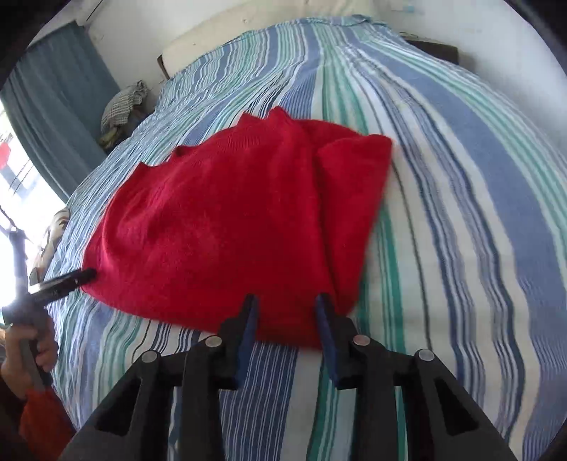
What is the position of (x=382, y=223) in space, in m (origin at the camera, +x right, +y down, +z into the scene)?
(0.059, -0.012, 0.126)

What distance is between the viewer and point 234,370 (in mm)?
63

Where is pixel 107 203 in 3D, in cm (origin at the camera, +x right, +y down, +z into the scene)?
(-40.8, -9.1, 36.7)

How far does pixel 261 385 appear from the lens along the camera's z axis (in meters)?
0.097

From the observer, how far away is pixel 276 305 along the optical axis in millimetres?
111

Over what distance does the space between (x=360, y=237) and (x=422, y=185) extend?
0.222ft

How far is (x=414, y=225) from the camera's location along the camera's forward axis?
0.117 meters

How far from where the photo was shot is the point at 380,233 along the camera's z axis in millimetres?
123

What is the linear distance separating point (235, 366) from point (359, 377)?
0.140 ft

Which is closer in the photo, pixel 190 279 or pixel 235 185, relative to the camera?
pixel 190 279

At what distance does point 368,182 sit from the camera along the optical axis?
13.2 centimetres

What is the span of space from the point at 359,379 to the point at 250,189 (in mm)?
142

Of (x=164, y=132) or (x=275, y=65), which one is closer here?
(x=164, y=132)

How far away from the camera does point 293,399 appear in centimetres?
8.9

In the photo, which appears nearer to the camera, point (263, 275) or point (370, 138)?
point (263, 275)

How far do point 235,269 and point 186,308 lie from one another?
0.044m

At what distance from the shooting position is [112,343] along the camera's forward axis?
0.461 ft

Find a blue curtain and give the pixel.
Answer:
(60, 117)
